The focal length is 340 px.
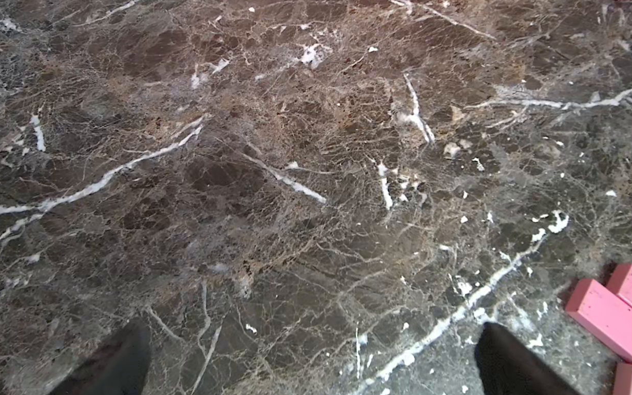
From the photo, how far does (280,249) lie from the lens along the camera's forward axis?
290 mm

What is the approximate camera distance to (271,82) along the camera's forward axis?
0.328 m

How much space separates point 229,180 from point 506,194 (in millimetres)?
241

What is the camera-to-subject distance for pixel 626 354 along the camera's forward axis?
0.871 ft

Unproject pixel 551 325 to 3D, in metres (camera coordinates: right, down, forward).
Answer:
(0.178, 0.088, 0.280)

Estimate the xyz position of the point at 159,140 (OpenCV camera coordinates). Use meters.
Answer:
(-0.144, -0.050, 0.311)

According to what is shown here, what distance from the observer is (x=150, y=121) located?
1.036 feet

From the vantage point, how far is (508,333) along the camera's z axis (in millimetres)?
92

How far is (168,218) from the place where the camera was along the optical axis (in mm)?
295

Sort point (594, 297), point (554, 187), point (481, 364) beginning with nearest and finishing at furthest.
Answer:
point (481, 364) → point (594, 297) → point (554, 187)

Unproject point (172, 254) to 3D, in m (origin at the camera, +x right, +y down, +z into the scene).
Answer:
(-0.117, 0.041, 0.288)

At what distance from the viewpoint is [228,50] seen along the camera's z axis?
1.103 ft

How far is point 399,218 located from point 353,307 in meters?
0.077

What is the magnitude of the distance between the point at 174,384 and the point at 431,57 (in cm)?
34.4

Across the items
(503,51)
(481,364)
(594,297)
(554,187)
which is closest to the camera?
(481,364)

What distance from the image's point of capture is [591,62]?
339mm

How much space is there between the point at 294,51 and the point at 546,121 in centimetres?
25.0

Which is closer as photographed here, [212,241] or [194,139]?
[212,241]

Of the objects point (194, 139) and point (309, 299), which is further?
point (194, 139)

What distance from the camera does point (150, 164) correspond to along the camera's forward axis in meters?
0.306

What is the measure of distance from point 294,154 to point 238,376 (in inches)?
6.52

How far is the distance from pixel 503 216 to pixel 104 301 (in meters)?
0.328

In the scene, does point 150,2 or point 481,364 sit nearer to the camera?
point 481,364
